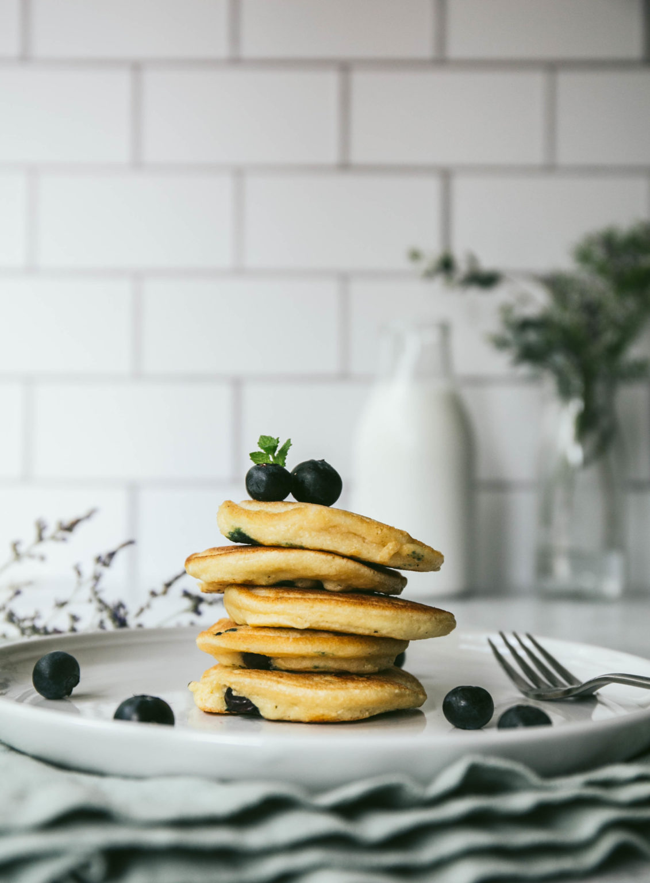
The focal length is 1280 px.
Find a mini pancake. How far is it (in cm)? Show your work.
Pixel: (306, 693)
Edge pixels: (192, 691), (425, 695)
Apparent span = √((425 - 192)² + (695 - 691)²) = 233 px
True span ≈ 7.9 cm
Distance from the camera = focal length × true span / apparent span = 1280 × 7.9 / 233 = 43.4 cm
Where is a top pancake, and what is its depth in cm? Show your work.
Pixel: (324, 533)
Edge pixels: (218, 512), (442, 556)
Apparent span = √((442 - 218)² + (556 - 512)²) = 228 px
True span ≈ 8.0 cm
Distance from the camera = focal length × true span / apparent span = 1280 × 8.0 / 228 = 44.9 cm
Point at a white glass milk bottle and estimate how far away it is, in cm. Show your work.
Pixel: (417, 454)
Edge pixels: (404, 327), (433, 594)
Apparent span = √((433 - 404)² + (594 - 327)²) = 269 px
True span ≈ 16.8 cm
Distance from the camera = focal length × true span / apparent span = 1280 × 16.8 / 269 = 79.9 cm
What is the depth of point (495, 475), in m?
0.90
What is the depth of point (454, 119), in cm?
89.8
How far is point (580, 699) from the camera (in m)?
0.47
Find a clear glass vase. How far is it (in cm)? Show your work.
Pixel: (580, 502)
Edge pixels: (580, 399), (580, 595)
Apparent span = 595 - 399 = 196 px
True span ≈ 12.6 cm
Distance from the camera = focal length × true span / apparent span = 1280 × 12.6 / 196 = 82.3 cm
